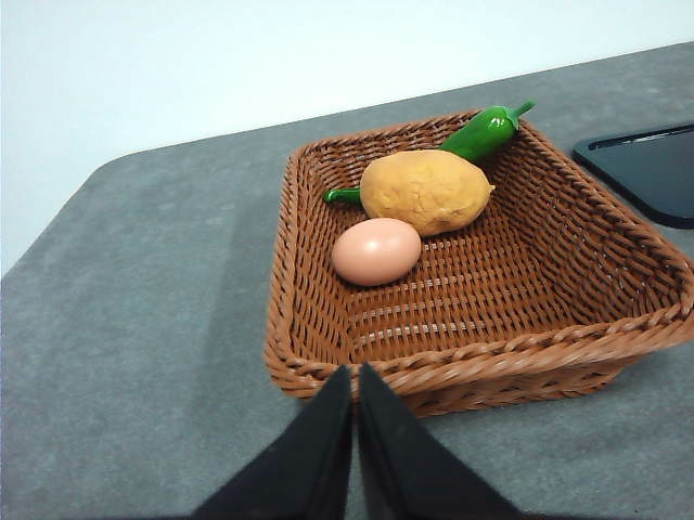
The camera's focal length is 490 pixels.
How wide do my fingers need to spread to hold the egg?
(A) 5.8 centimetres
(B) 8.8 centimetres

A

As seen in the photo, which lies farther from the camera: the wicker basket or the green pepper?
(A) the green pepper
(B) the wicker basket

A

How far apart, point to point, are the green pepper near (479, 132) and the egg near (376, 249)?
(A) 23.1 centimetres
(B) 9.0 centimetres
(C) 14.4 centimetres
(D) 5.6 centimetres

C

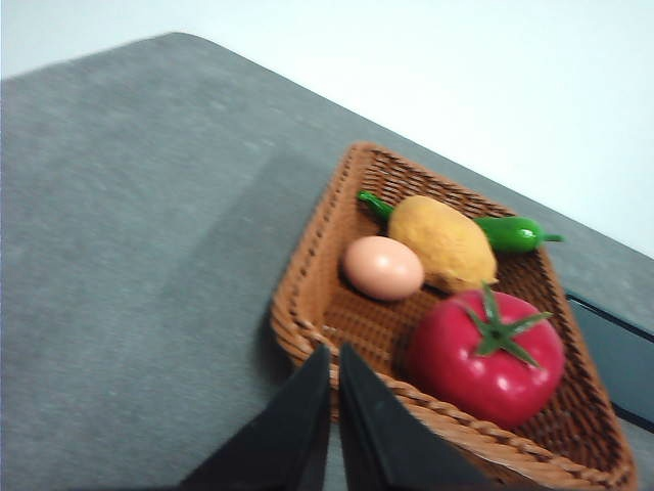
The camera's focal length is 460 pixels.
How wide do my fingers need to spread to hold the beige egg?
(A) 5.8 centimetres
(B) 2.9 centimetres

A

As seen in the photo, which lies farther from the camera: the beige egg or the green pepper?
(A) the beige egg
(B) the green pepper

B

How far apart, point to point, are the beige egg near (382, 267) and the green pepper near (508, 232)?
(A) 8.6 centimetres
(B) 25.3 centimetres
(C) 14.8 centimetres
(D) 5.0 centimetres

C

